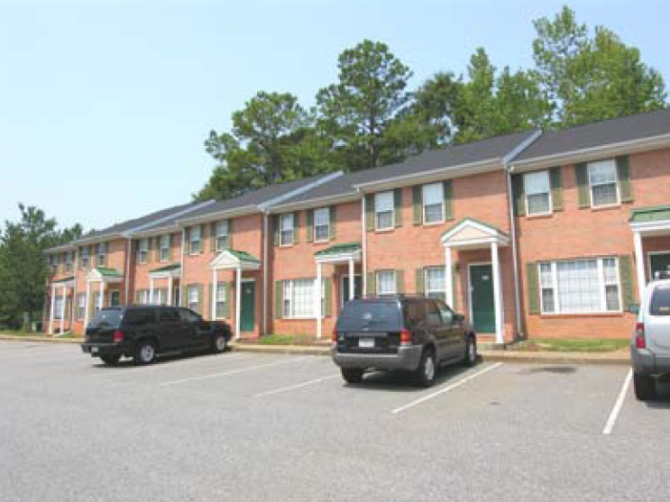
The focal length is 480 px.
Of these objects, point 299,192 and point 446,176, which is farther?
point 299,192

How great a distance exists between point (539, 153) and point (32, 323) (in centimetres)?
3946

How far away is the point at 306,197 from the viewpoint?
71.8 ft

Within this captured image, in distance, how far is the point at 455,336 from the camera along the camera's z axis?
1110 centimetres

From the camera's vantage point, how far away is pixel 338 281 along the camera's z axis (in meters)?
20.0

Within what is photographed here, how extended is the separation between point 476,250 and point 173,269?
16.8 metres

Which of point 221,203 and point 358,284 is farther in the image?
point 221,203

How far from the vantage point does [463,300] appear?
16.6m

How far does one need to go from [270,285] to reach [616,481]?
61.3 ft

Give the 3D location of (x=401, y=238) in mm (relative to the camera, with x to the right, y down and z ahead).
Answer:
(2521, -477, 18219)

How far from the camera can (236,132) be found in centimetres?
4706

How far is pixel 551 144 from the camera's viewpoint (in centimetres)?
1728

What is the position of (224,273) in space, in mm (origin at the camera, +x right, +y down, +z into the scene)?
(-5411, 1100, 23515)

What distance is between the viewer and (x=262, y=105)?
154ft

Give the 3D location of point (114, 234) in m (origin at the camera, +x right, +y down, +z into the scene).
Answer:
(-14.06, -1.03, 30.69)

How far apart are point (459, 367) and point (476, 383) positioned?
2265 mm

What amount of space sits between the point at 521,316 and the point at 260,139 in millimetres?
35972

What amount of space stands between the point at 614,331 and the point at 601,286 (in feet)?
4.50

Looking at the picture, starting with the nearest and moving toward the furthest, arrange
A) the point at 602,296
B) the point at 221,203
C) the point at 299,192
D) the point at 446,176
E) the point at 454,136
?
the point at 602,296 < the point at 446,176 < the point at 299,192 < the point at 221,203 < the point at 454,136

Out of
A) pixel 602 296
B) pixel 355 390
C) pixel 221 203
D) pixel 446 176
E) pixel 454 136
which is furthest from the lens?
pixel 454 136

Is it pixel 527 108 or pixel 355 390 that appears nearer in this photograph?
pixel 355 390

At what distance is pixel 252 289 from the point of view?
2258 centimetres

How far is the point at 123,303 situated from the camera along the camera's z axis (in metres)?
29.6
